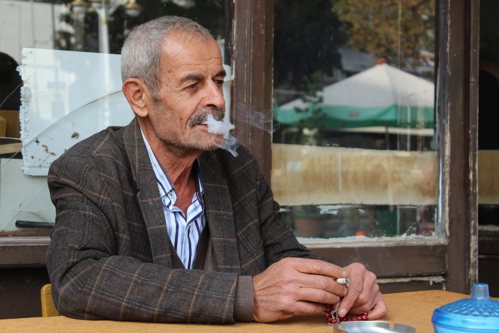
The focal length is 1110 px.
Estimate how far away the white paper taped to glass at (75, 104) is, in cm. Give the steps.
Opposite edges: (46, 49), (46, 175)
True size ~ 23.1 cm
Size in pixels = 175 - 49 = 126 px
Depth = focal length * true size / size in pixels = 1110 * 23.1 / 126 = 203.5 cm
